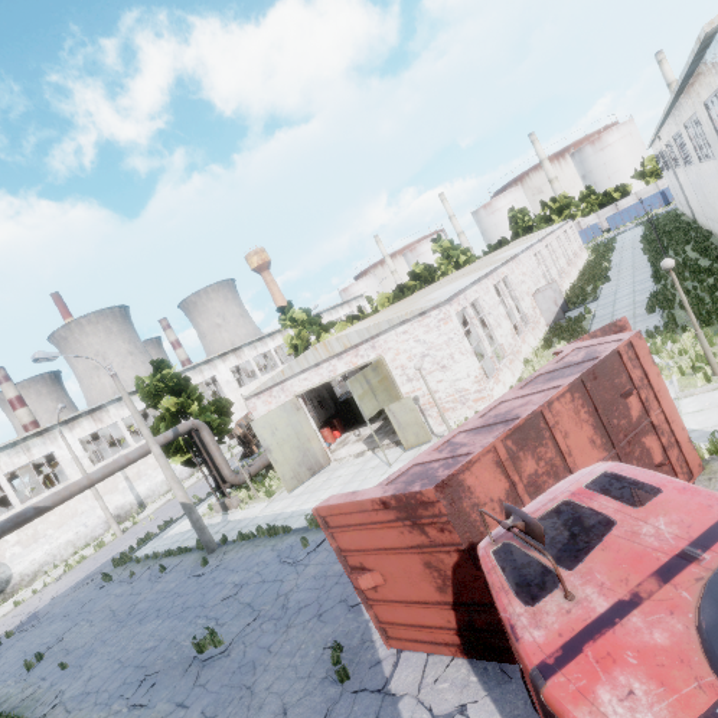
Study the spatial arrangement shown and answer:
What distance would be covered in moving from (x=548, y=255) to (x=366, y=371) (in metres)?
25.8

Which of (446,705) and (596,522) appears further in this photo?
(446,705)

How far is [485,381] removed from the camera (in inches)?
735

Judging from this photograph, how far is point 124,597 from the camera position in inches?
750

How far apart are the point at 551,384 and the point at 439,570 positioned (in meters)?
3.85

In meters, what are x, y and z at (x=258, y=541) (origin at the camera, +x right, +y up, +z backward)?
(-3.96, -7.19, -17.73)

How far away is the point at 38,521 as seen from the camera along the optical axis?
33093 millimetres

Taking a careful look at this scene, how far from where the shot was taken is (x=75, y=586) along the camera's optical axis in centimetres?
2487

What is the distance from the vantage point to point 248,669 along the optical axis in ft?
33.1

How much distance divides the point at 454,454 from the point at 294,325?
106 ft

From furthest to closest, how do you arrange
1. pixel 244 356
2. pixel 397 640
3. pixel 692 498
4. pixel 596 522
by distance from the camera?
pixel 244 356 → pixel 397 640 → pixel 596 522 → pixel 692 498

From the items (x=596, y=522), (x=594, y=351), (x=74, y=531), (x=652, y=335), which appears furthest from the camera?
(x=74, y=531)

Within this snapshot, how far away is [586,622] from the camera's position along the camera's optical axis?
3349 millimetres

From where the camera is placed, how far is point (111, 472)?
2008 cm

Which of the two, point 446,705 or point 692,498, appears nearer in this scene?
point 692,498

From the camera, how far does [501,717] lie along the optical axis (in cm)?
629

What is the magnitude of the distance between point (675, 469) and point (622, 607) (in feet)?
22.8

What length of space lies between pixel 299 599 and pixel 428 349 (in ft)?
34.9

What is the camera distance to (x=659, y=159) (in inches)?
2010

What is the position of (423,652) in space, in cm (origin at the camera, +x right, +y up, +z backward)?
(113, -525, -811)

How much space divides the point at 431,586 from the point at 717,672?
5.09 m

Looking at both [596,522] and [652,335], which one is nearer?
[596,522]

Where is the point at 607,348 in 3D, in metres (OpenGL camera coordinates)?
(4.68, 0.18, -8.94)
